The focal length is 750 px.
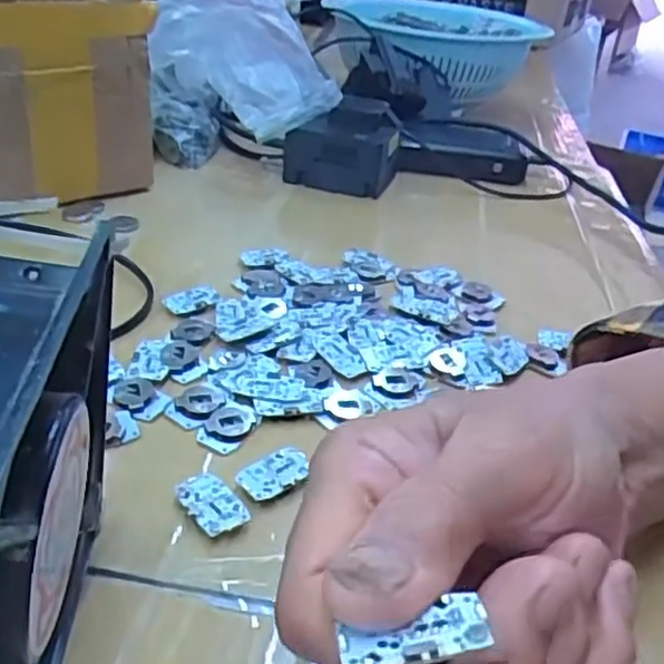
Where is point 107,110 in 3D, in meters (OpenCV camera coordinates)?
(-0.137, -0.135, 0.453)

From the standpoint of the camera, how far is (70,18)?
0.384 metres

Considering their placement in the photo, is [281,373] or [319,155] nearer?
[281,373]

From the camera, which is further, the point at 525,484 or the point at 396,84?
the point at 396,84

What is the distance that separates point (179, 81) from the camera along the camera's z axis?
0.547 meters

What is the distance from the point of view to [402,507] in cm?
16.6

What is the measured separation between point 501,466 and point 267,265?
0.892ft

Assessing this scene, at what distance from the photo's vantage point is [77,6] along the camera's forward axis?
380mm

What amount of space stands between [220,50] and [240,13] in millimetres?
29

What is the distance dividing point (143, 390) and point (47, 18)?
7.89 inches

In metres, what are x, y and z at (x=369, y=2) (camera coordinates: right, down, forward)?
(0.040, -0.351, 0.793)

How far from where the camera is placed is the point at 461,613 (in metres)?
0.152

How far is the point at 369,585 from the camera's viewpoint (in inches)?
5.96

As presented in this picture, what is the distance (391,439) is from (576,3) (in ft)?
4.177

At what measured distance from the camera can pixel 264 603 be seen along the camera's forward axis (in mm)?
244

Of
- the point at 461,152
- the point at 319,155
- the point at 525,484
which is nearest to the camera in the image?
the point at 525,484

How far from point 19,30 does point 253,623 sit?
309mm

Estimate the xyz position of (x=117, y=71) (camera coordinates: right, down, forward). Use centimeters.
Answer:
(-12.7, -15.5, 44.0)

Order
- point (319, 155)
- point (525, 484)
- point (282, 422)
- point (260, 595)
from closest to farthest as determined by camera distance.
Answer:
point (525, 484) → point (260, 595) → point (282, 422) → point (319, 155)

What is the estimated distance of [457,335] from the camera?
0.387m

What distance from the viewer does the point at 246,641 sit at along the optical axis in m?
0.231

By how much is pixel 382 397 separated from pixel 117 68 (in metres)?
0.258

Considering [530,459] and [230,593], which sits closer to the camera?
[530,459]
